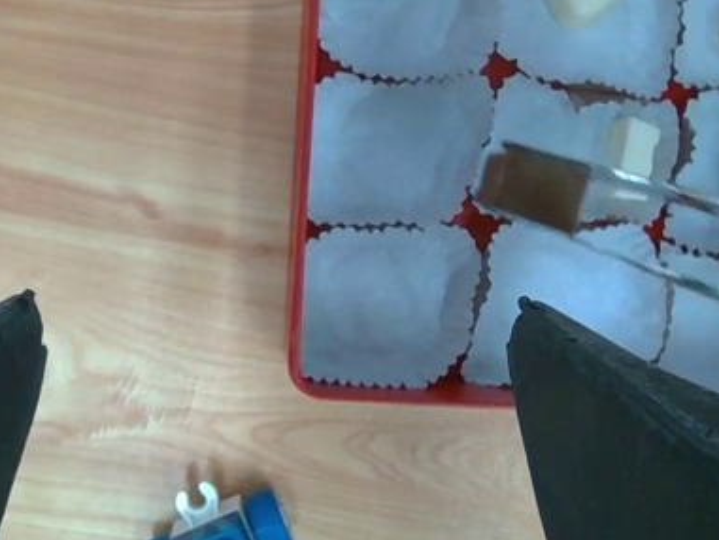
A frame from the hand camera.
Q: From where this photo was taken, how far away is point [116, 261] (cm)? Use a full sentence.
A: Looking through the camera, point [116, 261] is about 36.3 centimeters away.
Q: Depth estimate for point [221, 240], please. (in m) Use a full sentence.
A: Point [221, 240] has a depth from the camera of 0.368 meters.
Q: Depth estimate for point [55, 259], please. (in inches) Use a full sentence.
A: From the lens, point [55, 259] is about 14.1 inches away.
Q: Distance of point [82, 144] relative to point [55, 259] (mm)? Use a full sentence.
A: Going straight from point [55, 259] to point [82, 144] covers 54 millimeters.
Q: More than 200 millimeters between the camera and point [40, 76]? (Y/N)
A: Y.
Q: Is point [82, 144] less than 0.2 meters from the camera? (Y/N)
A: N.
